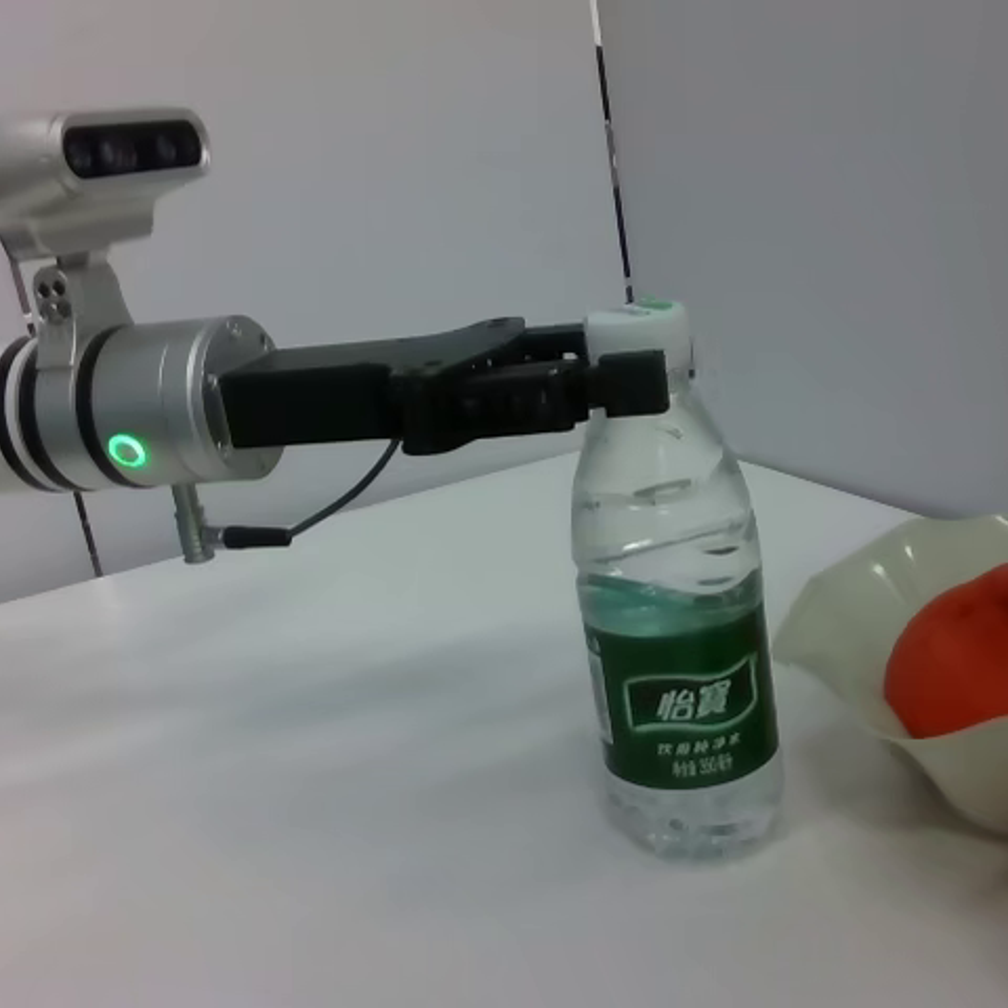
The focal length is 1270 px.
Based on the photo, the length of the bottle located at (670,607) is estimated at 17.7 cm.
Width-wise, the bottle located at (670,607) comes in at 5.7 cm.
